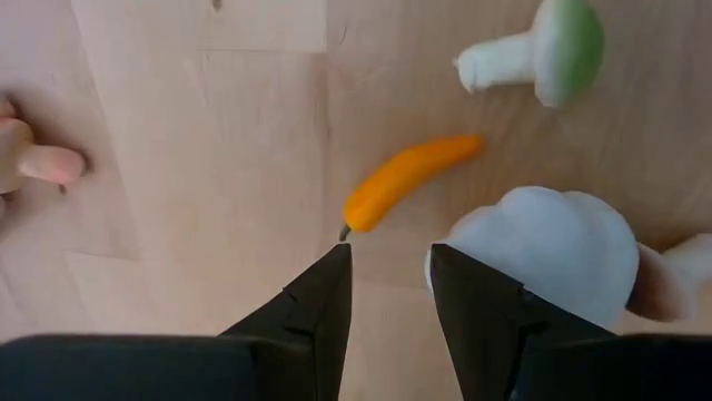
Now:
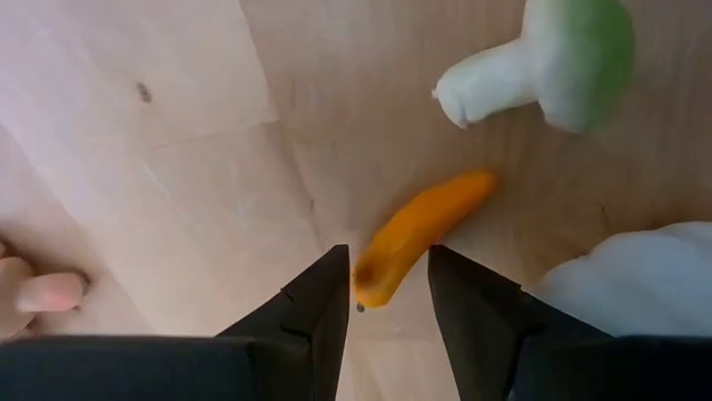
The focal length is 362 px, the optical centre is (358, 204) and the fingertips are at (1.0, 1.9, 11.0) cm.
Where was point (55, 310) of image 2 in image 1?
[52, 180]
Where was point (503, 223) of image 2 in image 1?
[479, 178]
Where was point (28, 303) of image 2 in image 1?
[29, 169]
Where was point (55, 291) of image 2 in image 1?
[56, 164]
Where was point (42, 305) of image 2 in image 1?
[42, 174]
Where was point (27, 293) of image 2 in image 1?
[29, 159]
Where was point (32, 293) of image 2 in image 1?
[35, 161]
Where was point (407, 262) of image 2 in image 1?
[395, 199]
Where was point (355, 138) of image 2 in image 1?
[382, 84]
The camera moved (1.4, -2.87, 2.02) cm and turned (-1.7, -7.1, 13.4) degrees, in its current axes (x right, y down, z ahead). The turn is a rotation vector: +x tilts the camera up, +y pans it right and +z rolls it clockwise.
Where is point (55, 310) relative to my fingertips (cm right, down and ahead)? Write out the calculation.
In image 1: (52, 180)
Lens distortion: small
With the camera's turn undone = (52, 180) rotated by (1.7, 7.1, -13.4) degrees = (123, 232)
Parallax in y = 232 - 310 = -78 px
Pixels from centre = 232 - 204 = 28 px
Depth = (focal length * move down - pixels from centre * move ahead) / parallax = (362 * (-2.87) - 28 * 2.02) / (-78) = (-1038.94 - 56.56) / (-78) = -1095.5 / (-78) = 14.0 cm
Right of the camera ≈ -11.9 cm
Down from the camera ≈ 4.2 cm
Offset = (right, down, depth) - fingertips = (-11.9, 4.2, 14.0) - (1.0, 1.9, 11.0) = (-12.9, 2.3, 3.0) cm
Would closing now pinch that exact spot? no
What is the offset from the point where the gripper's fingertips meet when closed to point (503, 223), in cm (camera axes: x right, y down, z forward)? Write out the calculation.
In image 1: (479, 178)
Lens distortion: small
With the camera's turn undone = (479, 178) rotated by (1.7, 7.1, -13.4) degrees = (520, 131)
Parallax in y = 131 - 223 = -92 px
Pixels from centre = 131 - 204 = -73 px
Depth = (focal length * move down - pixels from centre * move ahead) / parallax = (362 * (-2.87) - (-73) * 2.02) / (-92) = (-1038.94 - (-147.46)) / (-92) = -891.48 / (-92) = 9.7 cm
Right of the camera = (x - centre x) * depth / focal length = (503 - 358) * 9.7 / 362 = 3.9 cm
Down from the camera = (y - centre y) * depth / focal length = (223 - 204) * 9.7 / 362 = 0.5 cm
Offset = (right, down, depth) - fingertips = (3.9, 0.5, 9.7) - (1.0, 1.9, 11.0) = (2.9, -1.4, -1.3) cm
Would closing now pinch that exact spot? maybe
